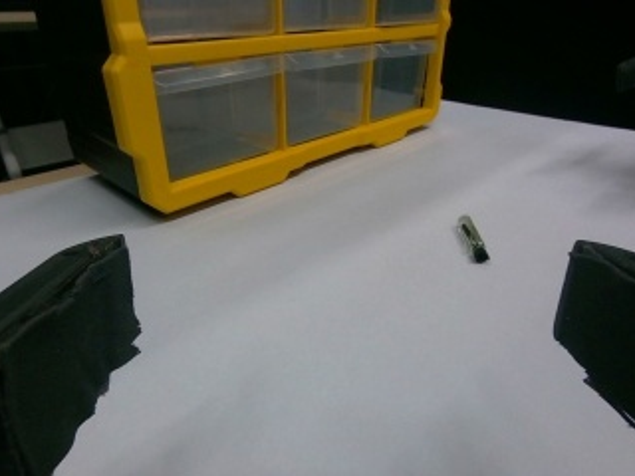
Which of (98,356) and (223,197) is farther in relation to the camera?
(223,197)

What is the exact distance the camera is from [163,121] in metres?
0.300

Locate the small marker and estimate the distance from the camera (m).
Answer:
(475, 238), 0.285 m

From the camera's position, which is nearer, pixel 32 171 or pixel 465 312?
pixel 465 312

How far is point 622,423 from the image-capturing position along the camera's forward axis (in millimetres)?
171

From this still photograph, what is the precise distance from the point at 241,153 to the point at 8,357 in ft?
1.045

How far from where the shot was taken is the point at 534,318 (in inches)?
8.91

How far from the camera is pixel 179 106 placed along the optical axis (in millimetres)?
305

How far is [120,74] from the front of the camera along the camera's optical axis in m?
0.255

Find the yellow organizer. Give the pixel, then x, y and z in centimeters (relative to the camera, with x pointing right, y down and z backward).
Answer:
[280,169], at (-3.3, -6.0, -38.0)

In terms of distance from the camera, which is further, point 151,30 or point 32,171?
point 32,171

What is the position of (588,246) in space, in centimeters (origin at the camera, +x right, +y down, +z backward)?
(5.4, 0.2, -8.7)

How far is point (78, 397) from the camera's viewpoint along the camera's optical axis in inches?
2.78

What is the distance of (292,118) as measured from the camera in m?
0.389

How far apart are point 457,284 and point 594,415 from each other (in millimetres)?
94

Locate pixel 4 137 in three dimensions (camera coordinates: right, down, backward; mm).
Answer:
(-943, -303, -1260)

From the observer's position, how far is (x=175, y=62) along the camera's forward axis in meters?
0.283

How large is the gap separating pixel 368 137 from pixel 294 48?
0.457 ft

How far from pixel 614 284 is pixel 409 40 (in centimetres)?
44.6
